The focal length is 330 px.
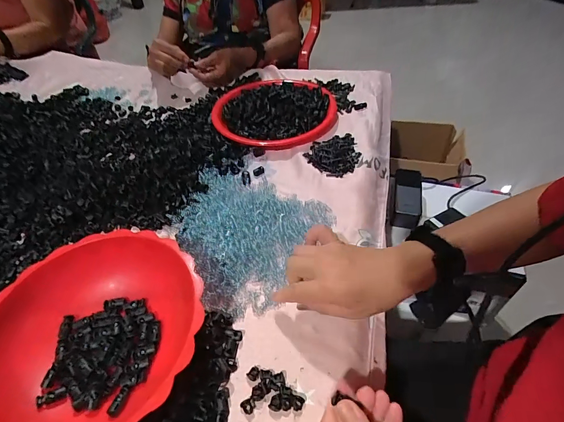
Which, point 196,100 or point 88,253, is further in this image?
point 196,100

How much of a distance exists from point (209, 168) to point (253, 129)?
0.135m

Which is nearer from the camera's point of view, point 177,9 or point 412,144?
point 177,9

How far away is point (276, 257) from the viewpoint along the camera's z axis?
0.466 m

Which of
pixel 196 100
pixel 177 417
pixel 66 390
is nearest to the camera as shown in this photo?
pixel 177 417

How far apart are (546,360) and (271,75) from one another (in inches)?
31.45

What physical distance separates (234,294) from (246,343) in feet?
0.210

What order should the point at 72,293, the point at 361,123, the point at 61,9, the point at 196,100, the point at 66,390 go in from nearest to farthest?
the point at 66,390, the point at 72,293, the point at 361,123, the point at 196,100, the point at 61,9

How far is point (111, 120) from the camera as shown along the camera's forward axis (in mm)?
766

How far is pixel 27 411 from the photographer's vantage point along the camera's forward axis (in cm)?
33.5

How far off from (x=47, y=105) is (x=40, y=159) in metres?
0.247

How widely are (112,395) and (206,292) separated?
147 mm

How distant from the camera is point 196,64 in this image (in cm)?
81.3

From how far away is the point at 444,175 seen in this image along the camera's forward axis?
1136mm

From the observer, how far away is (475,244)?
1.170 ft

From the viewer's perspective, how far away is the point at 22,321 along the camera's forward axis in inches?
15.03

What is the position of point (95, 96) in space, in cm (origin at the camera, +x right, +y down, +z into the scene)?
(-48.5, -29.8, 84.1)

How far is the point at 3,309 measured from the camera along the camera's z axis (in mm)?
370

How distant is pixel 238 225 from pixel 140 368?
221mm

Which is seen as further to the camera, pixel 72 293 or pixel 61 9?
pixel 61 9

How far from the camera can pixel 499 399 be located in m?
0.360

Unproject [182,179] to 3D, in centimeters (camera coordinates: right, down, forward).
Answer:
(-17.1, -5.4, 55.8)

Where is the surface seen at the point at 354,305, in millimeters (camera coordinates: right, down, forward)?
(75, 98, 343)
